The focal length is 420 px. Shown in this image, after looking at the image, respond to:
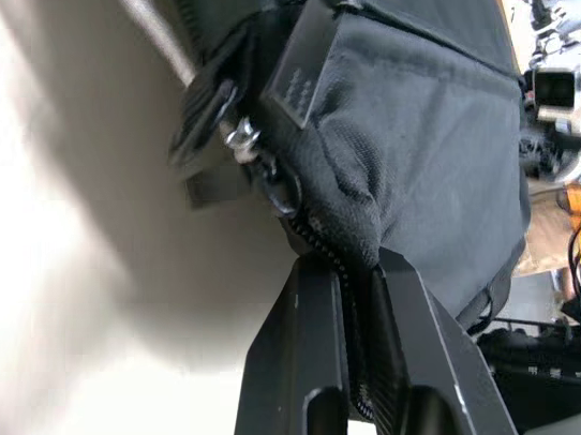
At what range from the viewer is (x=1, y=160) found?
3.64 inches

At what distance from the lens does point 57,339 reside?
0.313 ft

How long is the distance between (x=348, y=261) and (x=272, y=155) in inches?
0.97

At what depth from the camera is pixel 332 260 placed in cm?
7.8

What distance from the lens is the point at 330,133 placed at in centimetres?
8.6

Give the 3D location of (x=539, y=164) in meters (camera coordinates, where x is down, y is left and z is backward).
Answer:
(-0.049, -0.229, -0.376)

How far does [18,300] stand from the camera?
9.1 cm

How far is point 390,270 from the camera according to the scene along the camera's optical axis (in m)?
0.077

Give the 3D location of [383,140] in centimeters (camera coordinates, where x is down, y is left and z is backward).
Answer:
(-2.0, -2.4, -10.7)

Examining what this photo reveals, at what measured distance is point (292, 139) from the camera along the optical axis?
0.261ft

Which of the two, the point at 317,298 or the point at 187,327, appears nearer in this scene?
the point at 317,298

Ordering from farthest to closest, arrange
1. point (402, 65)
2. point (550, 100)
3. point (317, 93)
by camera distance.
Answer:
point (550, 100) > point (402, 65) > point (317, 93)

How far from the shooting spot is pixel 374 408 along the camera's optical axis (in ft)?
0.235

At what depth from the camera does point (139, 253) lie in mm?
111

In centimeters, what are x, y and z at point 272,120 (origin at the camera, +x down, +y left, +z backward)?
(-1.8, 0.3, -7.9)

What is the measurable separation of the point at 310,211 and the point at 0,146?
0.070m

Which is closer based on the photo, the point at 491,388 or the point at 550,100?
the point at 491,388

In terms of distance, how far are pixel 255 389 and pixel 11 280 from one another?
0.063 meters

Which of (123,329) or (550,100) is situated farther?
(550,100)

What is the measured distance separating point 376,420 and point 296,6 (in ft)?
0.269

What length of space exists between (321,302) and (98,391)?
6.4 cm

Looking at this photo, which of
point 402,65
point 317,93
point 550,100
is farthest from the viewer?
point 550,100
